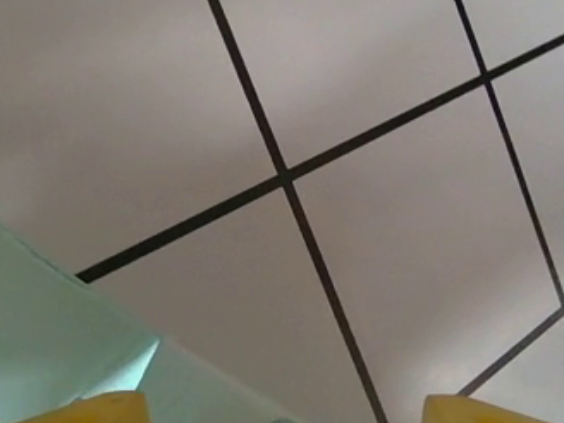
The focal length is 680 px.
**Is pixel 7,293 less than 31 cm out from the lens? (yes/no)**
yes

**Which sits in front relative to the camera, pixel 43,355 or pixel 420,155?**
Pixel 43,355 is closer.

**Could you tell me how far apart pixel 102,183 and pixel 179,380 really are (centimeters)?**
Roughly 5.9 cm.

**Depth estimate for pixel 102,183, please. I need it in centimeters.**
Estimated at 18.5 cm.

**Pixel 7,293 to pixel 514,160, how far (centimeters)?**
I'd say 19.3 cm.

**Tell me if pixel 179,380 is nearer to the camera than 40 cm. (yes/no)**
yes

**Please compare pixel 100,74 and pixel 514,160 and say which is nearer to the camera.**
Looks like pixel 100,74.

